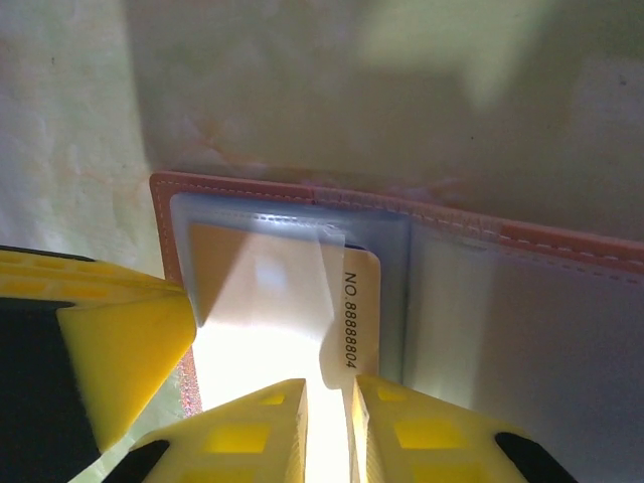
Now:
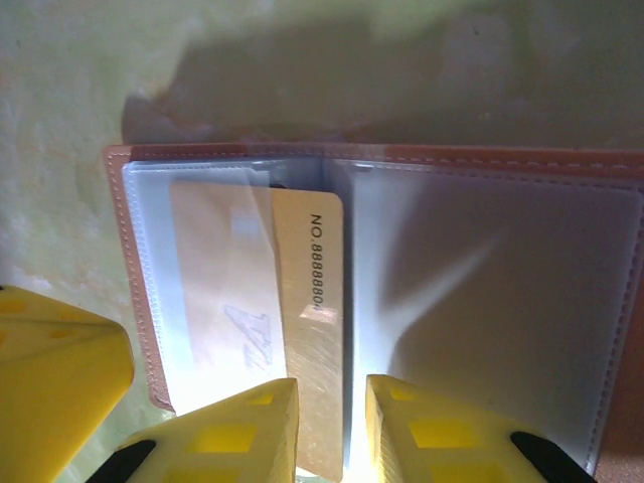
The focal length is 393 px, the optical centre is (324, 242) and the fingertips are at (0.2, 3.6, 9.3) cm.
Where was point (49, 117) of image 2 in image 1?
[86, 139]
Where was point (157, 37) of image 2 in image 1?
[207, 63]
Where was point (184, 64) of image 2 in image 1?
[238, 96]
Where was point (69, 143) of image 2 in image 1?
[107, 168]
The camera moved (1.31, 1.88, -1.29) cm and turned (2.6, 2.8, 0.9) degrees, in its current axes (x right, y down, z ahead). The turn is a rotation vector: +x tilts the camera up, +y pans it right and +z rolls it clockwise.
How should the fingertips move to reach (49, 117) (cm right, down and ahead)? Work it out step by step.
In image 1: (86, 139)
Lens distortion: small
Corrected for the turn = (86, 139) rotated by (-2.6, -2.8, -0.9) degrees = (60, 159)
Shift in y = 159 - 117 = 42 px
Pixels from centre = 159 - 242 = -83 px
Depth = (focal length * move down - pixels from centre * move ahead) / shift = (393 * 1.88 - (-83) * (-1.29)) / 42 = (738.84 - 107.07) / 42 = 631.77 / 42 = 15.0 cm
Right of the camera ≈ -10.7 cm
Down from the camera ≈ -4.8 cm
Offset = (right, down, depth) - fingertips = (-10.7, -4.8, 15.0) - (0.2, 3.6, 9.3) = (-10.9, -8.4, 5.7) cm
Between the fingers? no
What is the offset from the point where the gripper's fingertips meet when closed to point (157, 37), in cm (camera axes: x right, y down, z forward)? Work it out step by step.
In image 1: (207, 63)
Lens distortion: small
Corrected for the turn = (207, 63) rotated by (-2.6, -2.8, -0.9) degrees = (186, 83)
Shift in y = 83 - 37 = 46 px
Pixels from centre = 83 - 242 = -159 px
Depth = (focal length * move down - pixels from centre * move ahead) / shift = (393 * 1.88 - (-159) * (-1.29)) / 46 = (738.84 - 205.11) / 46 = 533.73 / 46 = 11.6 cm
Right of the camera = (x - centre x) * depth / focal length = (157 - 324) * 11.6 / 393 = -4.9 cm
Down from the camera = (y - centre y) * depth / focal length = (37 - 242) * 11.6 / 393 = -6.1 cm
Offset = (right, down, depth) - fingertips = (-4.9, -6.1, 11.6) - (0.2, 3.6, 9.3) = (-5.1, -9.7, 2.3) cm
Between the fingers? no
